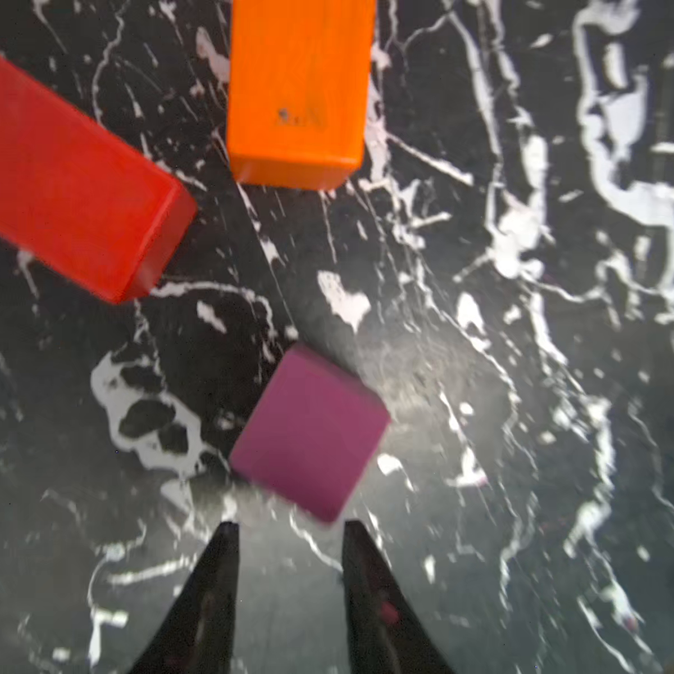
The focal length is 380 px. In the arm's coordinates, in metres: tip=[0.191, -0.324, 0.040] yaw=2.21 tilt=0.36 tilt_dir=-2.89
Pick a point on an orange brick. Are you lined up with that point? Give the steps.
Orange brick: pixel (299, 45)
Going straight down, the gripper lands at: (283, 489)
Error right in the picture: about 0.001 m
Error up in the picture: about 0.105 m
Picture right, in the arm's axes = (cos(yaw), sin(yaw)) = (cos(2.21), sin(2.21)) = (-0.597, 0.803)
Picture up, in the arm's axes = (-sin(yaw), cos(yaw)) = (-0.803, -0.597)
Move = error right * picture right + error up * picture up = 0.001 * (-0.597, 0.803) + 0.105 * (-0.803, -0.597) = (-0.085, -0.062) m
New position = tip + move = (0.191, -0.324) + (-0.085, -0.062) = (0.106, -0.386) m
Distance to move = sqrt((-0.085)^2 + (-0.062)^2) = 0.105 m
Lined up (within 0.02 m)? 0.105 >= 0.02, so no
